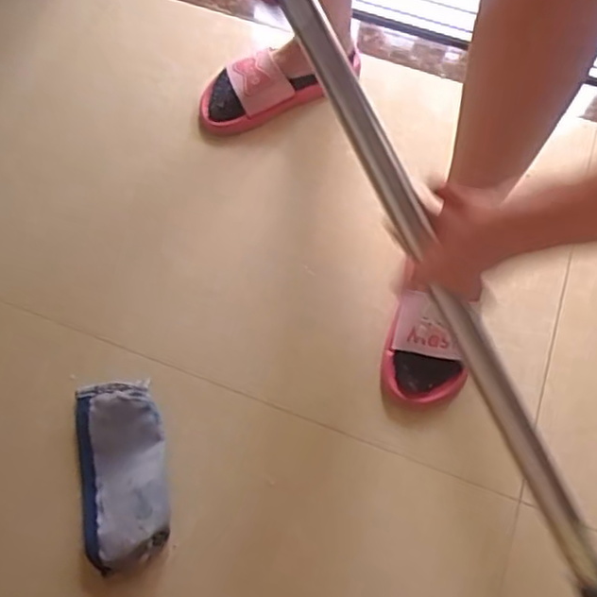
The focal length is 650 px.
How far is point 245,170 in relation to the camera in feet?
3.062

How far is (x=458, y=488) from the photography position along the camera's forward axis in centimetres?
77.3

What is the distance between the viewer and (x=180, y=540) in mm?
722

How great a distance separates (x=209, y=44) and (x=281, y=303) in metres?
0.498

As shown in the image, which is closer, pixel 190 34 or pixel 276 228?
pixel 276 228

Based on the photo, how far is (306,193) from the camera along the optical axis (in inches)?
36.32

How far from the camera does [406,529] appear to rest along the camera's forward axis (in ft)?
2.472

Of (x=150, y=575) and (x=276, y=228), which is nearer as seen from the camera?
(x=150, y=575)

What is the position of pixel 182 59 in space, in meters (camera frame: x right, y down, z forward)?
(-0.186, -0.384, 1.017)

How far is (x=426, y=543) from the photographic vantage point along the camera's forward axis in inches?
29.46

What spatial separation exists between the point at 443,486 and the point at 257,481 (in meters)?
0.218

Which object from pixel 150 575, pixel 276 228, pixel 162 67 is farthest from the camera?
pixel 162 67

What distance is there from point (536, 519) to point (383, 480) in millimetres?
174

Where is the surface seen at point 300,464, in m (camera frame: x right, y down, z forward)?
(0.002, 0.193, 0.761)

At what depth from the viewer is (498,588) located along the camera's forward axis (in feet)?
2.389

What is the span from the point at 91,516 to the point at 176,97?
623mm

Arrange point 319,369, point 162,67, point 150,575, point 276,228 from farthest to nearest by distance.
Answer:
point 162,67, point 276,228, point 319,369, point 150,575

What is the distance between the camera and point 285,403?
77.8 cm

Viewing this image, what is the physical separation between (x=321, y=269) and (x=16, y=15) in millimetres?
1002

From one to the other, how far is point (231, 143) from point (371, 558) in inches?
23.45

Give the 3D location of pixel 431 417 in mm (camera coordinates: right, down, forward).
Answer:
(161, 144, 802)

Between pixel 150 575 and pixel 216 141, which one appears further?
pixel 216 141

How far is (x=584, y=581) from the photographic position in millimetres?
481
